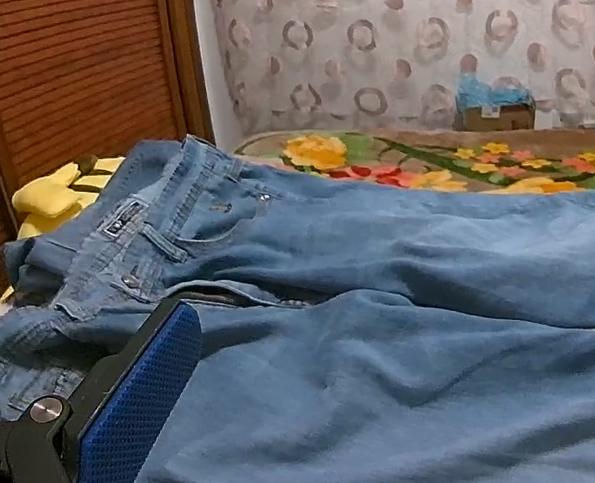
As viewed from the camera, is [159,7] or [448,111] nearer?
[159,7]

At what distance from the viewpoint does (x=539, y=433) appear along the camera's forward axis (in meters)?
0.220

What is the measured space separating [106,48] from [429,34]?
1.399 meters

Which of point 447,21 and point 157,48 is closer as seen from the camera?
point 157,48

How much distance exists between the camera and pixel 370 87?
221.6 cm

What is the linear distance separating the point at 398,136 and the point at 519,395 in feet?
4.490

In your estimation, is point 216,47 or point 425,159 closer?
point 425,159

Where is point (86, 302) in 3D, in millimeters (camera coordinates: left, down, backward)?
(165, 51, -366)

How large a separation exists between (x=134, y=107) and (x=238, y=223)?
3.595 ft

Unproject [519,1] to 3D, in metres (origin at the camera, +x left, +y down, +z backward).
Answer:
(-0.908, -1.005, -1.787)

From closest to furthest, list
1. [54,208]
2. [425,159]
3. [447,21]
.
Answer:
[54,208]
[425,159]
[447,21]

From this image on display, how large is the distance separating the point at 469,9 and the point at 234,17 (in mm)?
1153

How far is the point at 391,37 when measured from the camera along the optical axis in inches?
81.77

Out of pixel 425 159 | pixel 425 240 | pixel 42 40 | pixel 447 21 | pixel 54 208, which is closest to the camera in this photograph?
pixel 425 240

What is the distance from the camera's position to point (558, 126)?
192.6 cm

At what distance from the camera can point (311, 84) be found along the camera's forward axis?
91.71 inches

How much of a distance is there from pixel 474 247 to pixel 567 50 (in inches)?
75.67

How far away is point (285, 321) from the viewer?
326 millimetres

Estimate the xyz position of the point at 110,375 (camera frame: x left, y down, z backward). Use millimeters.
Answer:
(39, 27, -95)

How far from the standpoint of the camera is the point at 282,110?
96.66 inches

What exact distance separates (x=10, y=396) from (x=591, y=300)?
39.3 centimetres

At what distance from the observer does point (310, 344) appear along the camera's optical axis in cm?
31.0

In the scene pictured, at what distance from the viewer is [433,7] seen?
1948 mm
